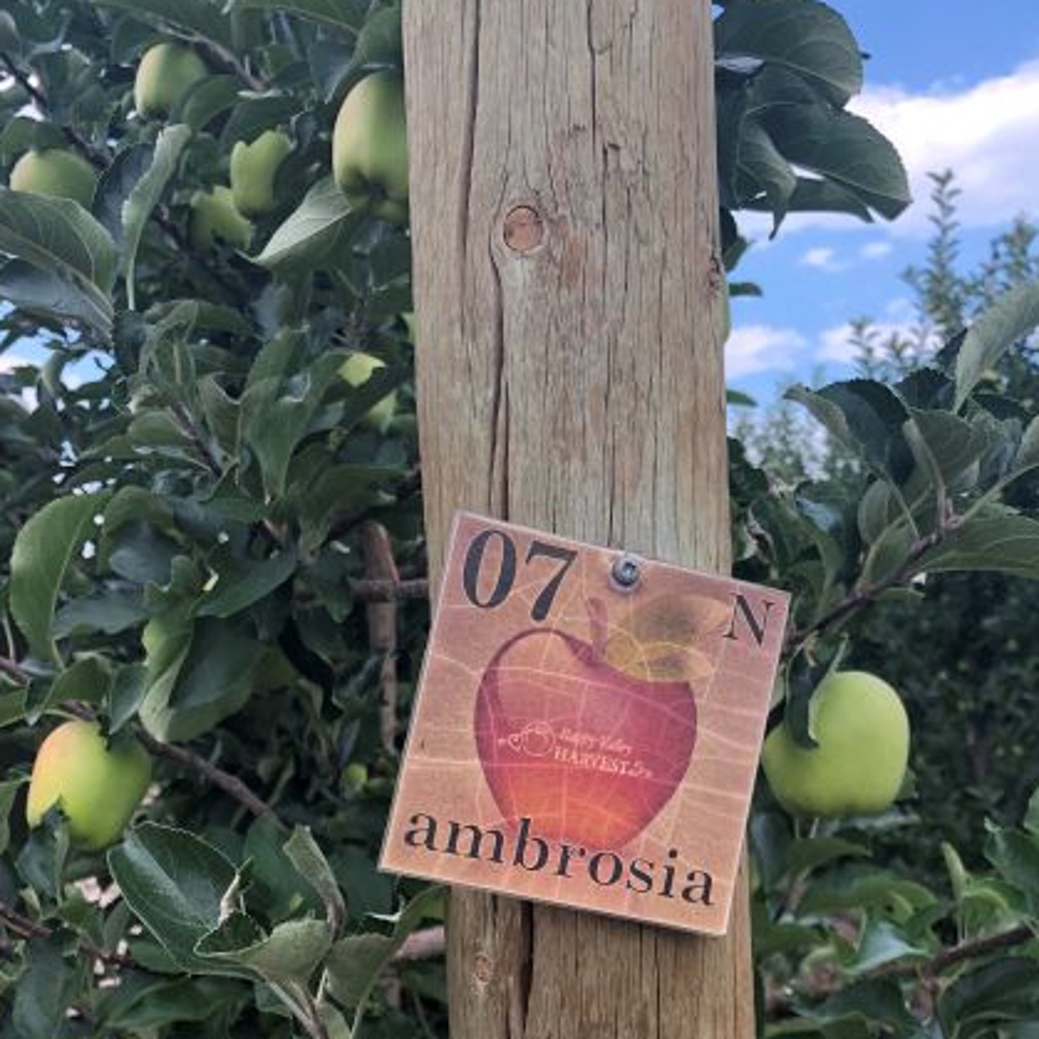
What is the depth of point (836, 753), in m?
0.980
